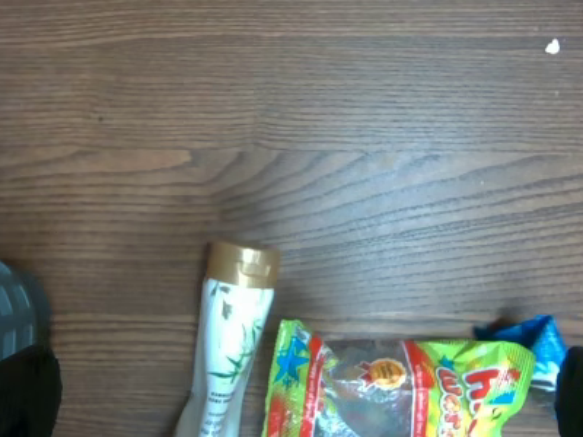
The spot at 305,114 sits 36 cm from the camera.
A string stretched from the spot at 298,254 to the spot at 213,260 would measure 7 cm.
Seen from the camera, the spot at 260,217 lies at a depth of 35 cm.
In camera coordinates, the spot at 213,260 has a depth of 31 cm.
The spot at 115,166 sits 36 cm from the camera.
